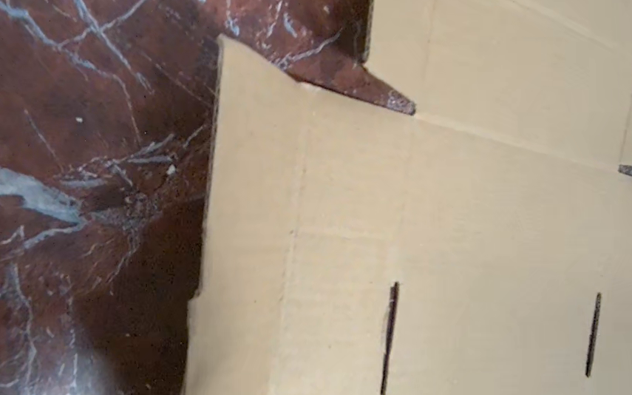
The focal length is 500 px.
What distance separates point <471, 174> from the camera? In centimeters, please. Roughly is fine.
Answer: 22 centimeters
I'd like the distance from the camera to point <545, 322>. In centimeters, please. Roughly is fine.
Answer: 27 centimeters
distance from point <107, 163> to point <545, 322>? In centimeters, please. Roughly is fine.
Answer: 22 centimeters
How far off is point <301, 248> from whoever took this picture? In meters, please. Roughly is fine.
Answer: 0.16 meters
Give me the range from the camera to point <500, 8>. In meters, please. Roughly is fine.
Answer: 0.23 meters
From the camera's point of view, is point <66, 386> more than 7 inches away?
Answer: no
